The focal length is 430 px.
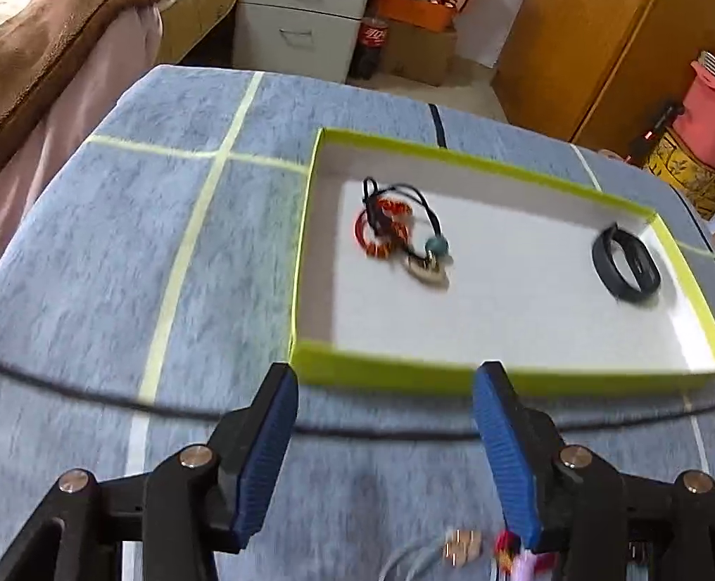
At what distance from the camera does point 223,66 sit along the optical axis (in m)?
1.264

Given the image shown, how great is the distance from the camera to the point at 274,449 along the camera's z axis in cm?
9.5

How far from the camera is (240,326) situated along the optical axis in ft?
0.631

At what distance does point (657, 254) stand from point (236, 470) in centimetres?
34.4

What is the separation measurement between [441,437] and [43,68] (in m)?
0.603

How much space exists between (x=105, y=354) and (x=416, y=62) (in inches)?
61.72

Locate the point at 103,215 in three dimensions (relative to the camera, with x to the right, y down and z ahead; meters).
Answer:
(-0.142, -0.039, 0.209)

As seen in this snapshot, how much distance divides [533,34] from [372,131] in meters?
1.368

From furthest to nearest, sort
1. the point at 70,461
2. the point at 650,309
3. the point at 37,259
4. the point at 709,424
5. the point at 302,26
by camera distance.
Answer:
the point at 302,26, the point at 650,309, the point at 709,424, the point at 37,259, the point at 70,461

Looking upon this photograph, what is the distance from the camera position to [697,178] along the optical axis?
2.700 ft

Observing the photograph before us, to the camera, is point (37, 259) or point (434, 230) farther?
point (434, 230)

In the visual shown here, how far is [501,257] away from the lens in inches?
10.12

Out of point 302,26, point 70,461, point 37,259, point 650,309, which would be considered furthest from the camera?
point 302,26

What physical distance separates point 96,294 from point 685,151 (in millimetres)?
1201

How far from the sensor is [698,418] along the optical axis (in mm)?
213

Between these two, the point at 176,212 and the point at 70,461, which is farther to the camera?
the point at 176,212

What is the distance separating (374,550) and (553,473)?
103 mm

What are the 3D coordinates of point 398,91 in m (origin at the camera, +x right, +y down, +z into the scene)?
(0.140, -0.702, 1.415)

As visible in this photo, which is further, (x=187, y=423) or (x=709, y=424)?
(x=709, y=424)

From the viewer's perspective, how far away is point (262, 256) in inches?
8.63

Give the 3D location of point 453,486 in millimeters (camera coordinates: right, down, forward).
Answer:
(40, 84, 168)

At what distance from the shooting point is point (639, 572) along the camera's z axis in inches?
5.84

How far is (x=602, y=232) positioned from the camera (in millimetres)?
274
